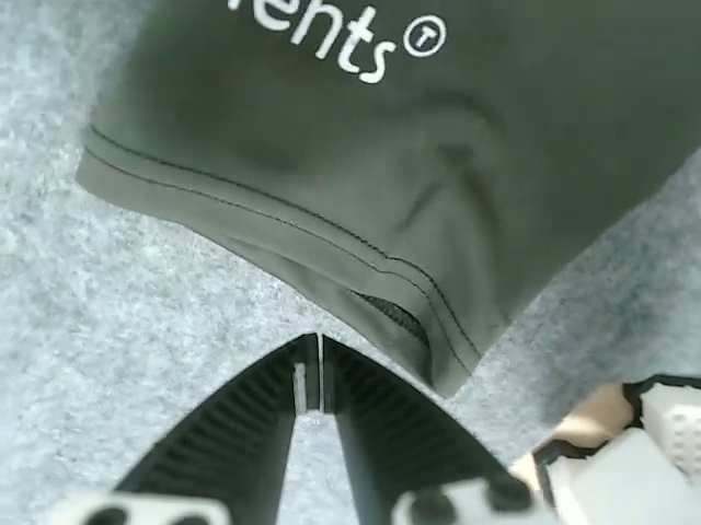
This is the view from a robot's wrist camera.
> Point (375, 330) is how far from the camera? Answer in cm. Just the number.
19.5
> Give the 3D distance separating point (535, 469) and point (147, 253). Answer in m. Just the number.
0.208
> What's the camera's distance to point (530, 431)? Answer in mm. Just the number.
227
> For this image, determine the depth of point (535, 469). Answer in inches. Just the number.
9.7
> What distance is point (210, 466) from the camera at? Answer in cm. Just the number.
8.6
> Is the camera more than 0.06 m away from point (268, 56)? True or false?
true
